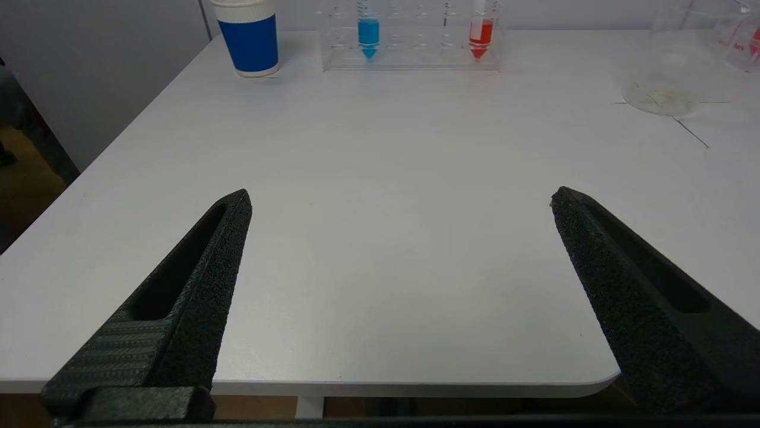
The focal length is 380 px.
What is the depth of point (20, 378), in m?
0.22
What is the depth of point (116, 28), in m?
0.69
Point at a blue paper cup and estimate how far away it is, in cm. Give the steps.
Position in the image: (238, 31)
Edge pixels: (224, 39), (275, 35)
Size in the image = √((275 - 224)² + (39 - 35)²) = 51 px
True size ≈ 6.4 cm
Distance = focal length × true size / size in the image = 380 × 6.4 / 51 = 47.7 cm
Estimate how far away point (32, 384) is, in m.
0.22
